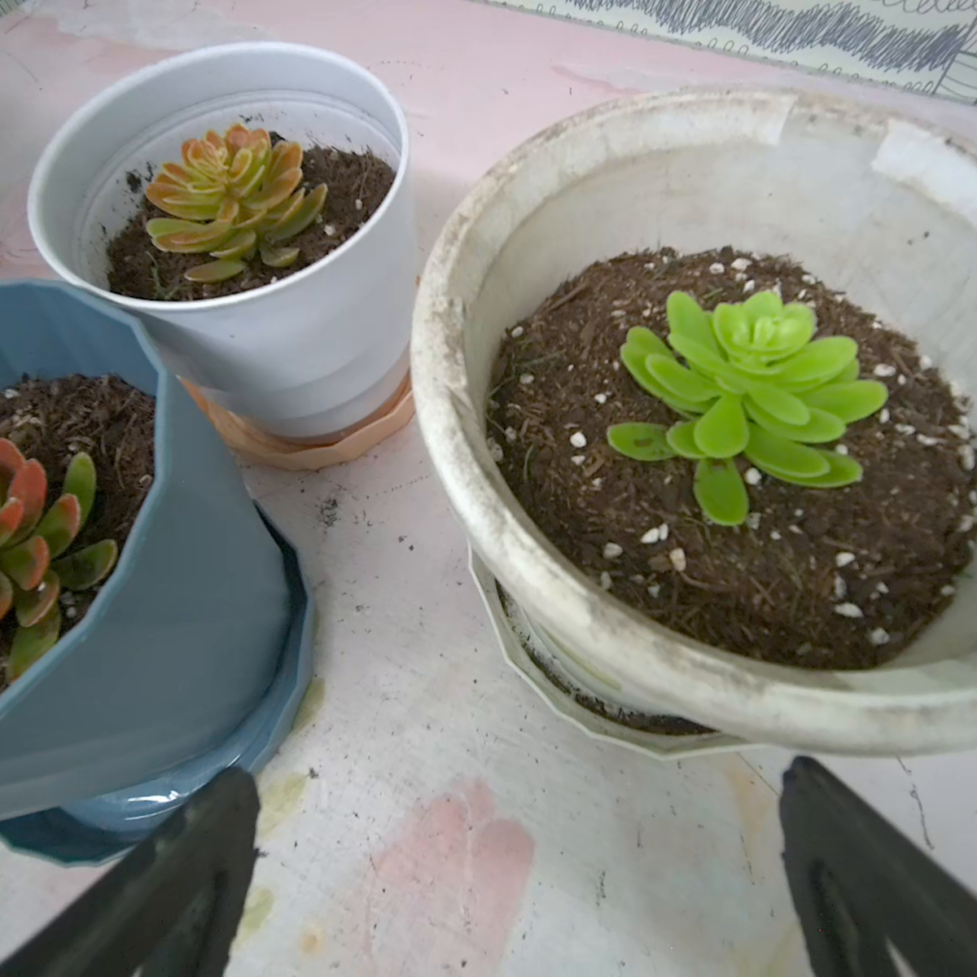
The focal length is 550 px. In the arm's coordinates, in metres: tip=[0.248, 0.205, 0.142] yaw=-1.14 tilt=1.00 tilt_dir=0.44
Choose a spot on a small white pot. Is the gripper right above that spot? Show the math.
Small white pot: at (292, 351)
Going straight down, the gripper lands at: (520, 810)
Offset right in the image ~ -0.079 m
Offset up in the image ~ 0.128 m
Image right, in the arm's axes = (cos(yaw), sin(yaw)) = (cos(-1.14), sin(-1.14)) = (0.418, -0.909)
Image up, in the arm's axes = (-sin(yaw), cos(yaw)) = (0.909, 0.418)
Move = offset right * image right + offset up * image up = -0.079 * (0.418, -0.909) + 0.128 * (0.909, 0.418) = (0.083, 0.125) m
New position = tip + move = (0.248, 0.205) + (0.083, 0.125) = (0.331, 0.330) m
Distance to move = sqrt(0.083**2 + 0.125**2) = 0.150 m
Lined up (within 0.02 m)? 0.150 >= 0.02, so no
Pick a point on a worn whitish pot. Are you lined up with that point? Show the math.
Worn whitish pot: at (770, 171)
Going straight down, the gripper lands at: (520, 810)
Offset right in the image ~ 0.080 m
Offset up in the image ~ 0.160 m
Image right, in the arm's axes = (cos(yaw), sin(yaw)) = (cos(-1.14), sin(-1.14)) = (0.418, -0.909)
Image up, in the arm's axes = (-sin(yaw), cos(yaw)) = (0.909, 0.418)
Move = offset right * image right + offset up * image up = 0.080 * (0.418, -0.909) + 0.160 * (0.909, 0.418) = (0.179, -0.006) m
New position = tip + move = (0.248, 0.205) + (0.179, -0.006) = (0.427, 0.199) m
Distance to move = sqrt(0.179**2 + (-0.006)**2) = 0.179 m
Lined up (within 0.02 m)? 0.179 >= 0.02, so no
